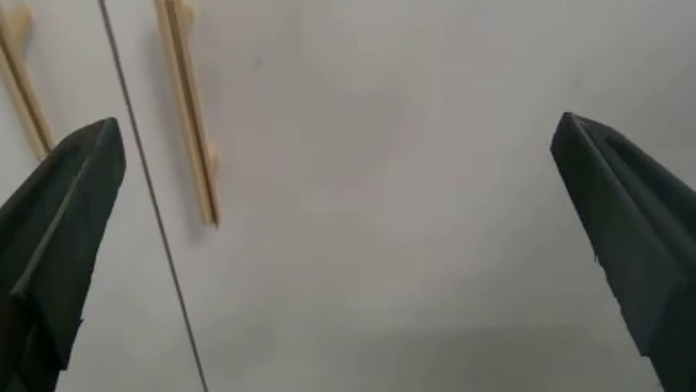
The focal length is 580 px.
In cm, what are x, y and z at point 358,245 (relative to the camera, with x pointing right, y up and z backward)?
(0.6, -3.2, -38.6)

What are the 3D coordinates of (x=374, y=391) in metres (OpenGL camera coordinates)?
(0.024, -0.180, -0.551)

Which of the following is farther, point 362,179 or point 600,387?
point 600,387

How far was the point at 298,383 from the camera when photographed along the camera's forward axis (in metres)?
0.53

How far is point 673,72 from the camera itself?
0.997 ft

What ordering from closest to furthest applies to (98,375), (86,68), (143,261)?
(86,68) → (143,261) → (98,375)

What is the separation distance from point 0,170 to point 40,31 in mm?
102

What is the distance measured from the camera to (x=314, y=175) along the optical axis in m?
0.34

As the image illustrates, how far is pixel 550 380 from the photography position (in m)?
0.56

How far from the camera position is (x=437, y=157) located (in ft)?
1.09

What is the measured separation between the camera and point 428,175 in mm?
343

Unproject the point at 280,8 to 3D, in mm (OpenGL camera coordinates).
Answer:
(-30, 85, -254)

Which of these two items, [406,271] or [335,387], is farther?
[335,387]

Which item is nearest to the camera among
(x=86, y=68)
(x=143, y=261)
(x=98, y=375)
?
(x=86, y=68)

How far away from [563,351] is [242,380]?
280 mm

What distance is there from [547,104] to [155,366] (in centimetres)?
37.4

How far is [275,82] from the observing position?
284 millimetres

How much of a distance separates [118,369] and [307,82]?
33.6 cm

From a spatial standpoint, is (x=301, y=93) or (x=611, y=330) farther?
(x=611, y=330)

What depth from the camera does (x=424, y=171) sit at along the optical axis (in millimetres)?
340

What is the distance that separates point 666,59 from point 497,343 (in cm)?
28.0

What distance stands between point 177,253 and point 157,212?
0.136 feet

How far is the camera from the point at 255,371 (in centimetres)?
50.5
